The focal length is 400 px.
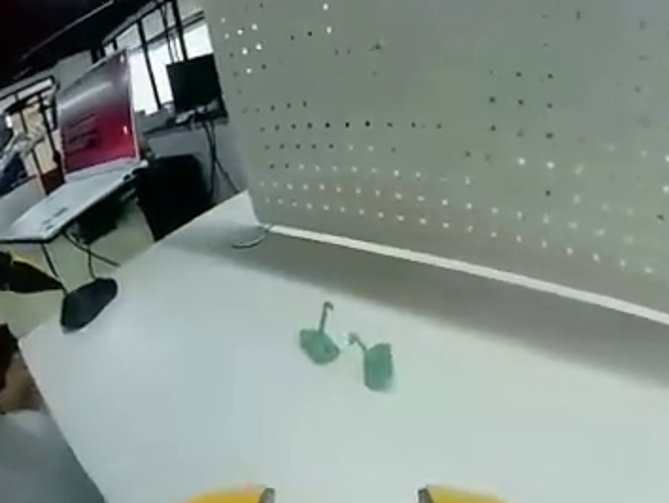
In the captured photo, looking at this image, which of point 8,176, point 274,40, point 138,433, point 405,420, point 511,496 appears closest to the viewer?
point 511,496

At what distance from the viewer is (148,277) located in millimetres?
529

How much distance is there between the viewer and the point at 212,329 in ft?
1.28

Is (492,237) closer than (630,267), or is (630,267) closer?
(630,267)

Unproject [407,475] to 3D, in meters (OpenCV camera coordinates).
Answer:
(0.046, 0.138, 0.218)

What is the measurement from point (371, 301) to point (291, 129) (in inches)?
8.74

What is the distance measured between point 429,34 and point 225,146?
2403mm

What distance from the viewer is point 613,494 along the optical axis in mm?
166

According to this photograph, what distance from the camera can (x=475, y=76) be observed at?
30.1 centimetres

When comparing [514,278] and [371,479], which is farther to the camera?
[514,278]

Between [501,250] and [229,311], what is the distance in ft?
0.94

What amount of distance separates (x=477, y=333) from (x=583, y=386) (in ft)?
0.34

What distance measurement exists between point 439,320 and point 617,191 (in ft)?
0.64

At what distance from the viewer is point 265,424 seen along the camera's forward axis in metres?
0.27

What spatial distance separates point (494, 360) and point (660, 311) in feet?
0.59

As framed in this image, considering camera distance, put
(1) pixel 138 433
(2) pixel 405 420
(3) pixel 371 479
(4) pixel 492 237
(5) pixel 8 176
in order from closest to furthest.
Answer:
(3) pixel 371 479 < (2) pixel 405 420 < (1) pixel 138 433 < (4) pixel 492 237 < (5) pixel 8 176

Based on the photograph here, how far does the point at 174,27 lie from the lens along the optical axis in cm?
474.6

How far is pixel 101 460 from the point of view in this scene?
0.841ft

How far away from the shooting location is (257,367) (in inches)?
13.06

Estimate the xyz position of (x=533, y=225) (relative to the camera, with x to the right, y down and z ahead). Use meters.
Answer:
(0.181, -0.027, 0.333)

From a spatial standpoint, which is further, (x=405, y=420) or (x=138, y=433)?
(x=138, y=433)

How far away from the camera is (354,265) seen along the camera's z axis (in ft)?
1.49

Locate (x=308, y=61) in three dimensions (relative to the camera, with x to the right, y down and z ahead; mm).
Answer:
(-27, -204, 393)
